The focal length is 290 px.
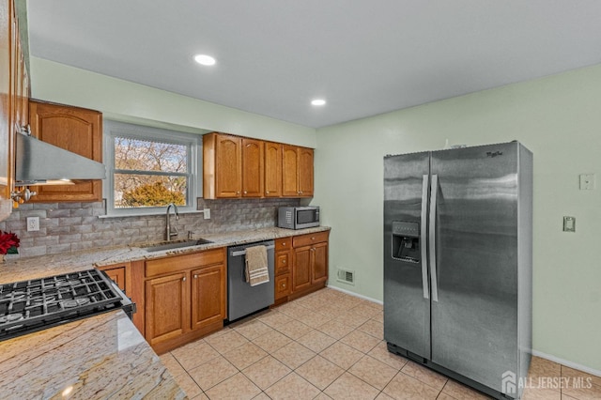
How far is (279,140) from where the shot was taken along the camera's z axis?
3.82m

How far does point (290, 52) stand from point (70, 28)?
1356mm

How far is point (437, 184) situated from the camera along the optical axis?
2.18m

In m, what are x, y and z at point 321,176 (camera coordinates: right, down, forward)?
(0.32, -0.36, 4.29)

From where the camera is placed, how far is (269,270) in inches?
131

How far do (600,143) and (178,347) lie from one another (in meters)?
3.87

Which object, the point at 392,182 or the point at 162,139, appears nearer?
the point at 392,182

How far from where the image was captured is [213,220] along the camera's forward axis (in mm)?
3520

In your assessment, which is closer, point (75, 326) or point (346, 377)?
point (75, 326)

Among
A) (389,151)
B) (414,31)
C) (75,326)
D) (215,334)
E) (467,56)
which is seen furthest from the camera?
(389,151)

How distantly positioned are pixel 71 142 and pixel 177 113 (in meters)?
0.92

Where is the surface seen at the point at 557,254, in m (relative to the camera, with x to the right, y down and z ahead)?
(2.13, 0.45, 2.37)

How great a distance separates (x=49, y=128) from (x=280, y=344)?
8.50 ft

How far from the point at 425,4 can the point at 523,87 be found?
5.40 feet

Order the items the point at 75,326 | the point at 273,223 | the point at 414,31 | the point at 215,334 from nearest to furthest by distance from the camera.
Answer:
the point at 75,326
the point at 414,31
the point at 215,334
the point at 273,223

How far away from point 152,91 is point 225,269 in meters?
1.85

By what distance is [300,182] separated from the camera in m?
4.16

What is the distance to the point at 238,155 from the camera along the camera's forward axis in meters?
3.39

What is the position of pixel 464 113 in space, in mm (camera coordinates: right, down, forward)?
(1639, -869, 2863)

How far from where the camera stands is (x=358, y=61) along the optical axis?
2.15 meters

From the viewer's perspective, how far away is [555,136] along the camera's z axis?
238 centimetres

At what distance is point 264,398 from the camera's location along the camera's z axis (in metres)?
1.98

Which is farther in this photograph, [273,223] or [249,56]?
[273,223]
